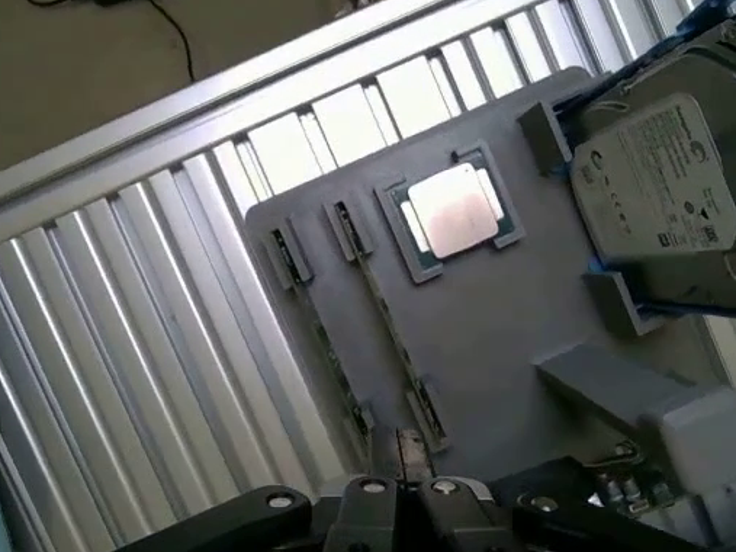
In this picture, how far from the camera is pixel [633, 506]?
I'd estimate 247 millimeters.
What depth would a depth sensor at the camera report for pixel [170, 378]?
328 millimeters.
Camera-to-pixel [683, 368] range?
That's 325 millimeters.
Pixel [375, 262] — depth?
The camera is 319 millimeters from pixel [375, 262].
Depth of pixel [198, 249] from the viewer?
Around 327 millimeters.
camera to pixel [661, 6] distance pls
Roughly 329 millimeters.
How far off is pixel [112, 403] from whoever took this picture?
I'd estimate 327 millimeters.
